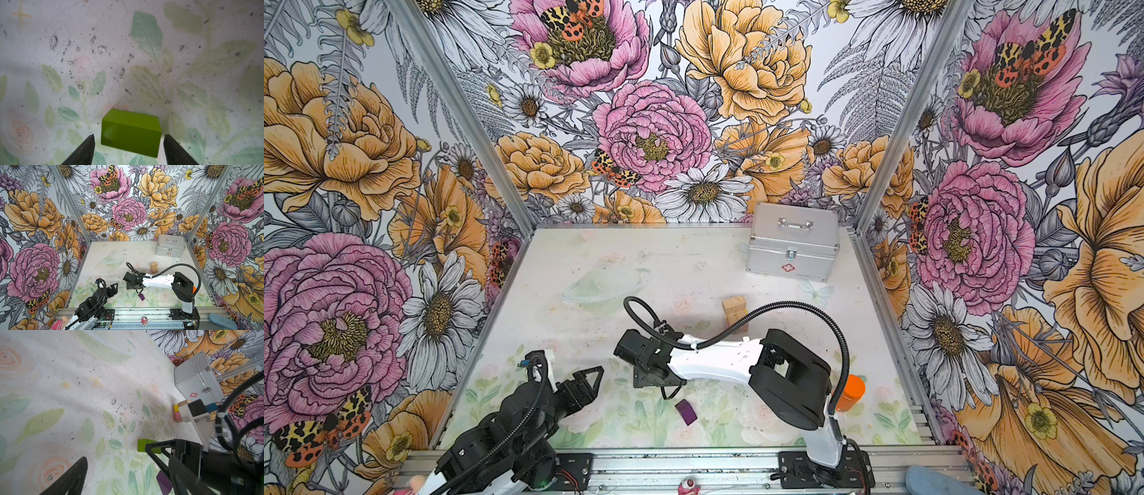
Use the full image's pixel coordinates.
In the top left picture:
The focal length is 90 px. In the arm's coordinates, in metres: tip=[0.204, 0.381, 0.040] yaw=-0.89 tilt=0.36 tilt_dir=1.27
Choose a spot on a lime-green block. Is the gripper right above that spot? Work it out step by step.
Lime-green block: pixel (130, 132)
Spot straight below the gripper: (128, 139)
Offset right in the picture ≈ 0.002 m
Offset up in the picture ≈ 0.007 m
Picture right, in the arm's axes = (cos(yaw), sin(yaw)) = (cos(-0.89), sin(-0.89)) = (0.629, -0.777)
Picture up, in the arm's axes = (-sin(yaw), cos(yaw)) = (0.777, 0.629)
Move = offset right × picture right + offset up × picture up = 0.002 × (0.629, -0.777) + 0.007 × (0.777, 0.629) = (0.007, 0.003) m
New position = tip + move = (0.204, 0.381) + (0.007, 0.003) = (0.211, 0.384) m
Length of the move = √(0.007² + 0.003²) = 0.008 m
Lined up (within 0.02 m)? 0.008 < 0.02, so yes
